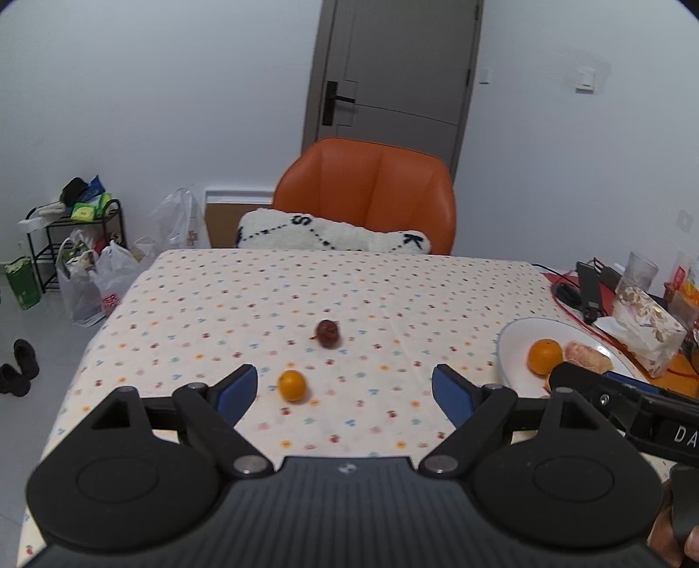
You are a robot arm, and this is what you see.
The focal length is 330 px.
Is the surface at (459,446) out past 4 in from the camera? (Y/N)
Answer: N
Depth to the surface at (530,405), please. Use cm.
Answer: 8.7 cm
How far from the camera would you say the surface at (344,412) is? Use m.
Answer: 0.251 m
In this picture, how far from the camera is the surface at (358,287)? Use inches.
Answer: 17.0 in
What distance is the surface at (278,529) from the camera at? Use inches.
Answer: 1.6 in
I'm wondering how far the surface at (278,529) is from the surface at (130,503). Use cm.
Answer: 2.8 cm
